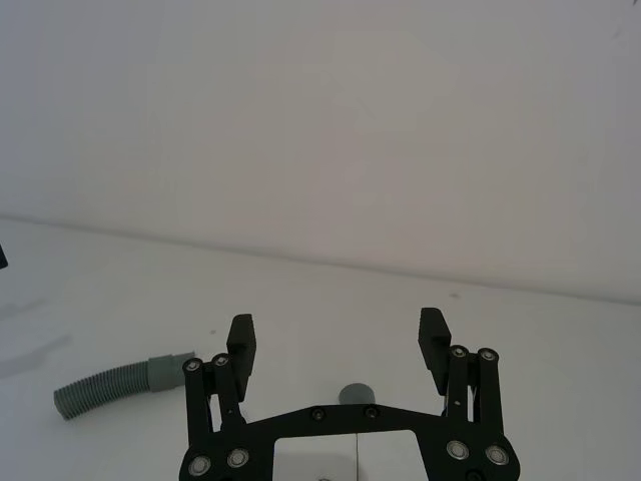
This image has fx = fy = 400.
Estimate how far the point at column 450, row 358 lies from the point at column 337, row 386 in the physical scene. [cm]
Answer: ~20.6 cm
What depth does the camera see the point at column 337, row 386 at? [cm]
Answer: It's about 32.9 cm away.
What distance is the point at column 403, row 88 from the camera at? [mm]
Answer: About 410 mm.
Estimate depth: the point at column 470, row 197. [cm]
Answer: The depth is 45.8 cm.
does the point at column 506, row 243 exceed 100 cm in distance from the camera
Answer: no
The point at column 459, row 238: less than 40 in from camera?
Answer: yes
